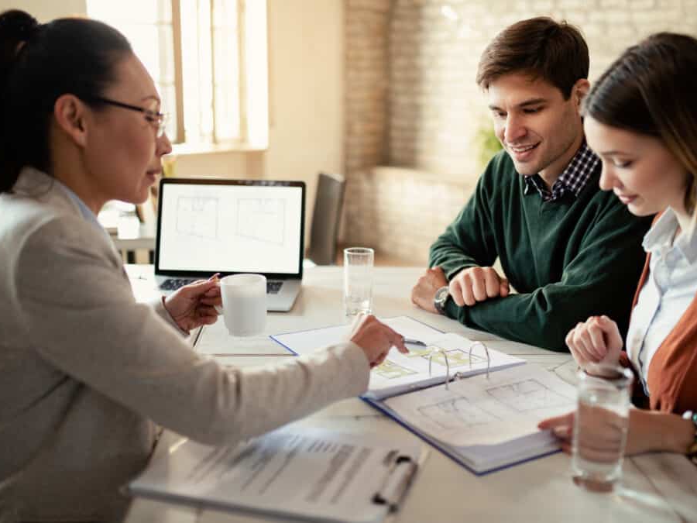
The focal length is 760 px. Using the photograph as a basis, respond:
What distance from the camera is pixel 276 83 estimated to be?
577 cm

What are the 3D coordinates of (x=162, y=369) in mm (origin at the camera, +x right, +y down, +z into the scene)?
(-235, 136, 973)

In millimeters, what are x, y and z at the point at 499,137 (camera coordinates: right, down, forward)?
(376, -307, 1884)

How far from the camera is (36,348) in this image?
1.00 metres

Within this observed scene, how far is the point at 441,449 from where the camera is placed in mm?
1107

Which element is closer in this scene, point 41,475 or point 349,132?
point 41,475

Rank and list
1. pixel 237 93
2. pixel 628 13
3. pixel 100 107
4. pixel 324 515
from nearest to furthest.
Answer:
pixel 324 515 → pixel 100 107 → pixel 628 13 → pixel 237 93

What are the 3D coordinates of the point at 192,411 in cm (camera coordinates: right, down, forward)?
(-20, 19, 98)

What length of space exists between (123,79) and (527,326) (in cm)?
94

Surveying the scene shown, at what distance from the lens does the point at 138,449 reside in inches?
42.7

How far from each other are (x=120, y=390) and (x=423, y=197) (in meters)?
4.93

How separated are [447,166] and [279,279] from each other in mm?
4041

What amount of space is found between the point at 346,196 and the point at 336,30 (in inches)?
52.1

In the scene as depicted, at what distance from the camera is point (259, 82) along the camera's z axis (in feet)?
18.6

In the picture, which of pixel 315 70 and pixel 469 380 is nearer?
pixel 469 380

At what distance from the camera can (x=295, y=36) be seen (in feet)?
18.9

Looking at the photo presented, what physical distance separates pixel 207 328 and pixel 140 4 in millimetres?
4150

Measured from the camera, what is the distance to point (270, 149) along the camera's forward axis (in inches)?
230

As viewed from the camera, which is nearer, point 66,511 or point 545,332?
point 66,511

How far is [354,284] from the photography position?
1.83 metres

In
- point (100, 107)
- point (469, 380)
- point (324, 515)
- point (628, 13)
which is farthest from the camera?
point (628, 13)

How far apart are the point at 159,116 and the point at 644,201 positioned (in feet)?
2.62

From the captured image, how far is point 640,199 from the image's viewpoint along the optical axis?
126 cm
